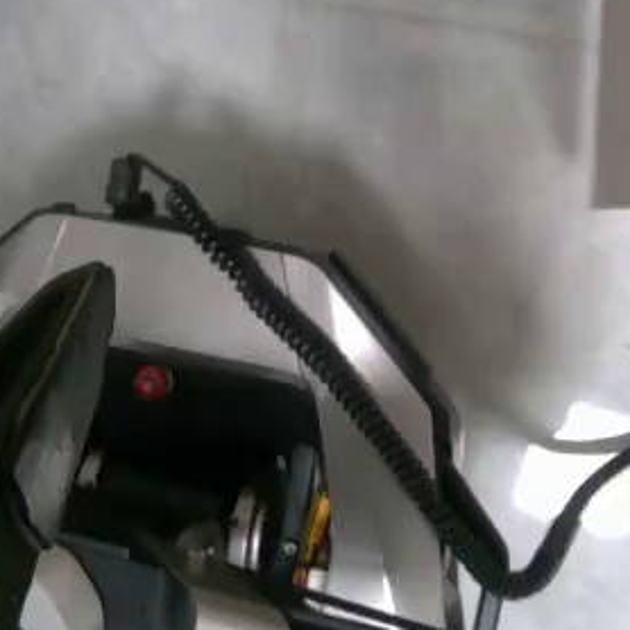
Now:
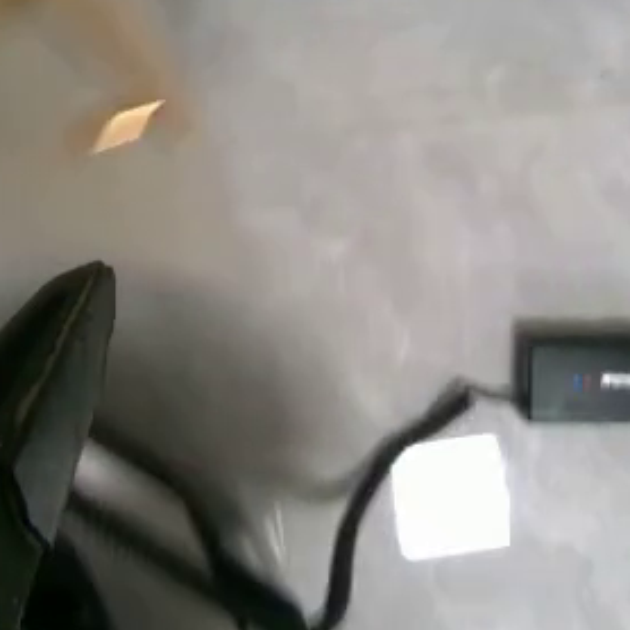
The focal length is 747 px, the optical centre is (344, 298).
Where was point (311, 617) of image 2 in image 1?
[517, 561]
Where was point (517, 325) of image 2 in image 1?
out of view
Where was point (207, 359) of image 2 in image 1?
[499, 263]
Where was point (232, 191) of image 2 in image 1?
[591, 93]
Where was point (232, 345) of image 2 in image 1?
[530, 258]
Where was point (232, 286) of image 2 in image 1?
[553, 196]
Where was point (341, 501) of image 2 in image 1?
[585, 456]
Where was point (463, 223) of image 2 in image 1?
out of view
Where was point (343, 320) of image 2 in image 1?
out of view
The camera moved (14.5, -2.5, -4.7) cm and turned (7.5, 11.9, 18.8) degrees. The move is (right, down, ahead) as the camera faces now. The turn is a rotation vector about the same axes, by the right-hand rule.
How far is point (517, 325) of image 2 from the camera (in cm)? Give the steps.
Match in image 1: out of view, so can't triangulate
Depth ≈ 80.8 cm
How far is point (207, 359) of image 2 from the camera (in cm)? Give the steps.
Match in image 1: (499, 263)
Lens distortion: small
Corrected for the turn = (499, 263) rotated by (-7.5, -11.9, -18.8) degrees = (341, 337)
Shift in x = 341 − 207 = 134 px
Pixels from centre = 341 − 344 = -3 px
Depth = (focal length × move right − pixels from centre × move ahead) ÷ shift = (747 × 14.5 − (-3) × (-4.7)) ÷ 134 = (10831.5 − 14.1) ÷ 134 = 10817.4 ÷ 134 = 80.7 cm
